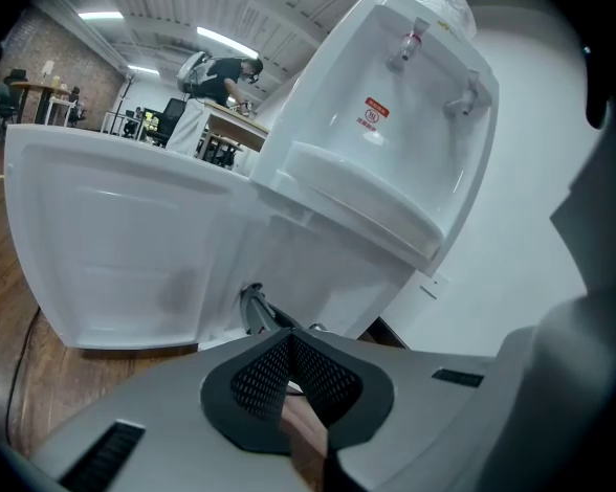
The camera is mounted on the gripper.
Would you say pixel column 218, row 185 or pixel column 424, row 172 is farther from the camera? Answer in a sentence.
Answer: Of the two, pixel column 218, row 185 and pixel column 424, row 172, the farther is pixel column 424, row 172.
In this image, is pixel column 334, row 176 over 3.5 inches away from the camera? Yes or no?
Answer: Yes
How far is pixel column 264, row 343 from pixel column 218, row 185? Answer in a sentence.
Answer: The estimated distance from pixel column 218, row 185 to pixel column 264, row 343 is 6.0 inches.
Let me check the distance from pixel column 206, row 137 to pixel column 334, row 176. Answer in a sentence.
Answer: Pixel column 334, row 176 lies at a distance from pixel column 206, row 137 of about 71.4 inches.
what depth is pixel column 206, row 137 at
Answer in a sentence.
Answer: The photo places pixel column 206, row 137 at a depth of 48.0 inches.
